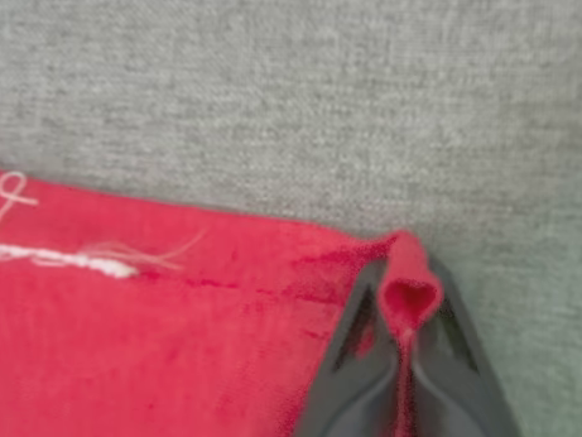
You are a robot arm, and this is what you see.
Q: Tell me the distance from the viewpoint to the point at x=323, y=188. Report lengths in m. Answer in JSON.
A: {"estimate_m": 0.099}
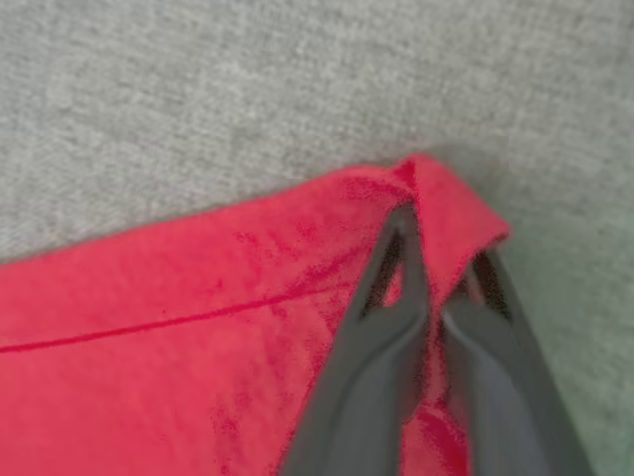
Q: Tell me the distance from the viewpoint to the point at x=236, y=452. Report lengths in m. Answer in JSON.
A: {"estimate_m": 0.110}
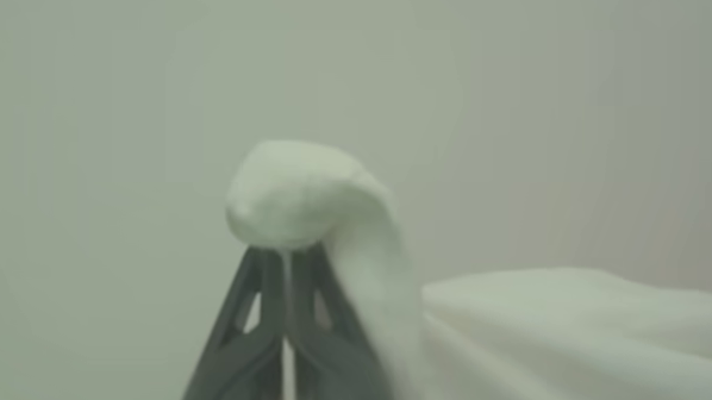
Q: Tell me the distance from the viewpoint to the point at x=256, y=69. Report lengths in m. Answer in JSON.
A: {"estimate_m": 0.264}
